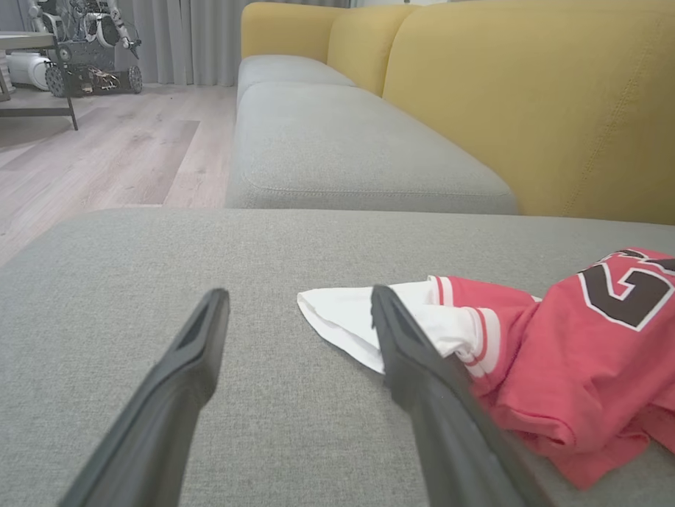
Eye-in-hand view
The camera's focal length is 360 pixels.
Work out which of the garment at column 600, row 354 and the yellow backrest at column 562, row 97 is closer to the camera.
garment

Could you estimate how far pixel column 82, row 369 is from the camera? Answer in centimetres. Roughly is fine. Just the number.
22

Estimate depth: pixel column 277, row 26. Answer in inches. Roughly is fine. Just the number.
101

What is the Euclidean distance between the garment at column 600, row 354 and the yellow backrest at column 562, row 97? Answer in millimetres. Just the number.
653

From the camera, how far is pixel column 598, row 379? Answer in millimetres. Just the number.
209

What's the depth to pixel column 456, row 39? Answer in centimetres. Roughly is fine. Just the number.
106

